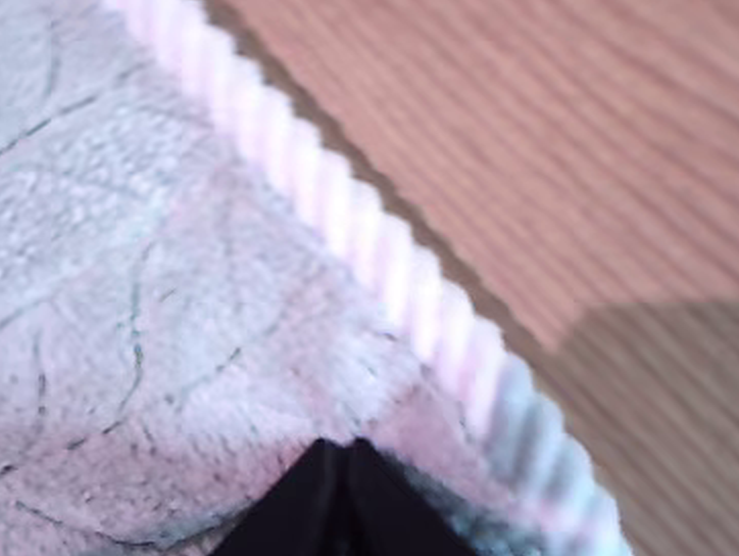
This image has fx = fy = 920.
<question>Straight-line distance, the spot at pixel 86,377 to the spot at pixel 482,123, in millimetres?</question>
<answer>roughly 69 millimetres</answer>
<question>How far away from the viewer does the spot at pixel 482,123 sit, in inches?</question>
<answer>roughly 5.5 inches</answer>
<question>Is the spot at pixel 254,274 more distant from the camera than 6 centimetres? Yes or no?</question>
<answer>yes</answer>
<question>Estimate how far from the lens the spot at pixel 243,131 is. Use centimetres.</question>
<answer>roughly 13.7 centimetres</answer>
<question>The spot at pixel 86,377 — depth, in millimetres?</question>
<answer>roughly 132 millimetres</answer>
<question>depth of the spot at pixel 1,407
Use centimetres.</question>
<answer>roughly 13.2 centimetres</answer>
